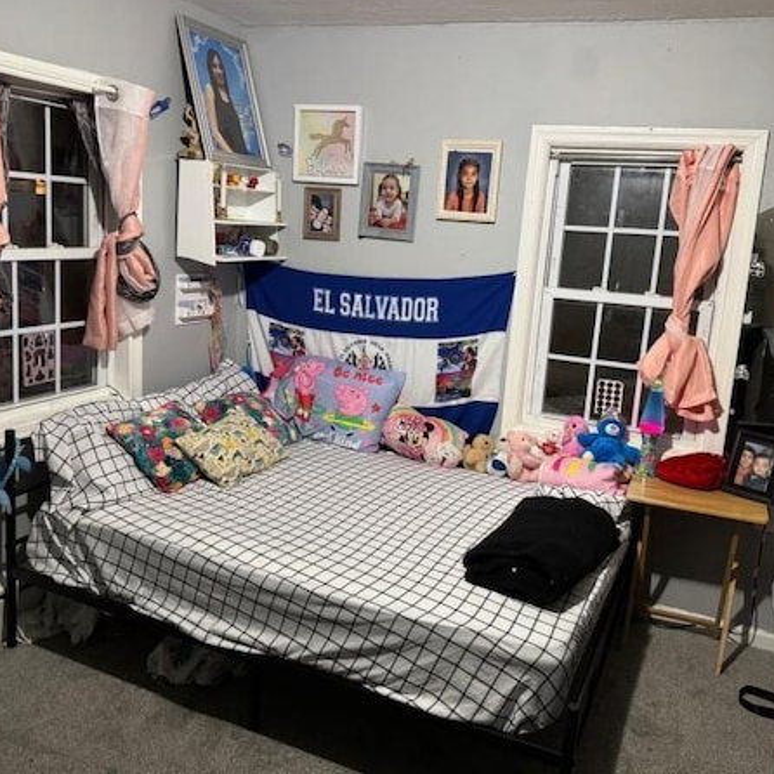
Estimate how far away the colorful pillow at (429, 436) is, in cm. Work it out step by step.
Edge pixels: (383, 424), (463, 455)
Physical size ≈ 37.5 cm
Apparent size = sqrt((463 - 383)^2 + (455 - 424)^2) = 86 px
Focal length ≈ 770 px
Depth = focal length * physical size / apparent size = 770 * 37.5 / 86 = 335.8 cm
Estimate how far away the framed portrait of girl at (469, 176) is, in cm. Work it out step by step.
Edge pixels: (469, 139), (469, 222)
Physical size ≈ 35.6 cm
Apparent size = 222 - 139 = 83 px
Depth = focal length * physical size / apparent size = 770 * 35.6 / 83 = 330.3 cm
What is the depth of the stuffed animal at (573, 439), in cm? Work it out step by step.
Edge pixels: (578, 416), (569, 456)
Physical size ≈ 17.4 cm
Apparent size = sqrt((578 - 569)^2 + (456 - 416)^2) = 41 px
Depth = focal length * physical size / apparent size = 770 * 17.4 / 41 = 326.8 cm
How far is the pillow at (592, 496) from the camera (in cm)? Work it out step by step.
Edge pixels: (536, 485), (624, 516)
Physical size ≈ 35.5 cm
Apparent size = sqrt((624 - 536)^2 + (516 - 485)^2) = 93 px
Depth = focal length * physical size / apparent size = 770 * 35.5 / 93 = 293.9 cm
